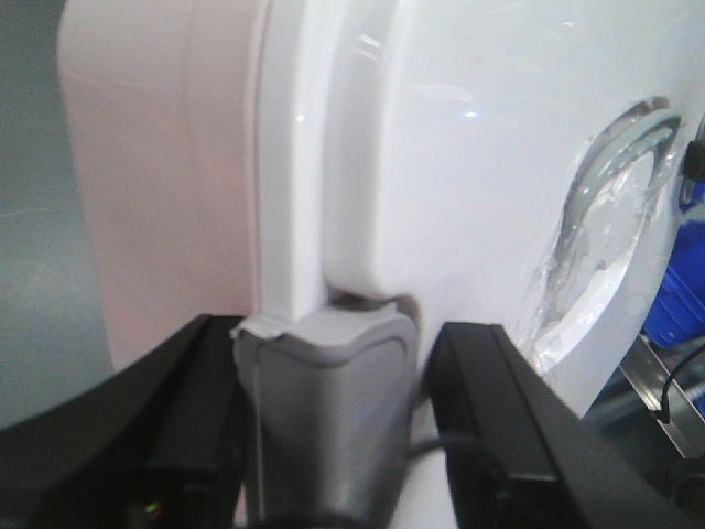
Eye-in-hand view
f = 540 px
Tell me the distance between the camera and the grey latch at (x=325, y=419).
Answer: I'd say 3.5 inches.
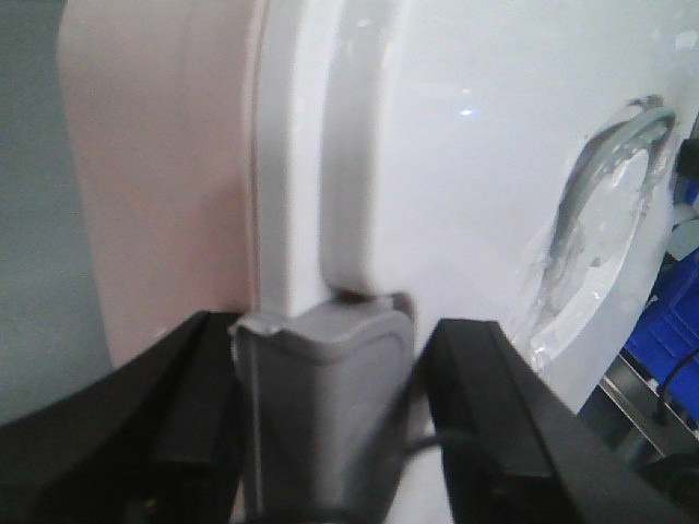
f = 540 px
Tell me the distance between the camera and the spot at (x=612, y=309).
Answer: I'd say 12.7 inches.
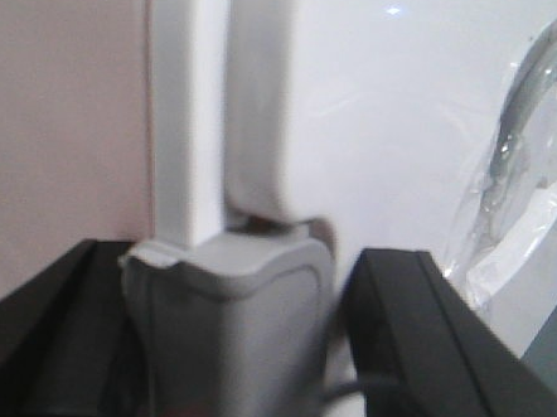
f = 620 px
Tell me the distance between the camera and the white bin at (x=397, y=43).
Answer: I'd say 4.3 inches.
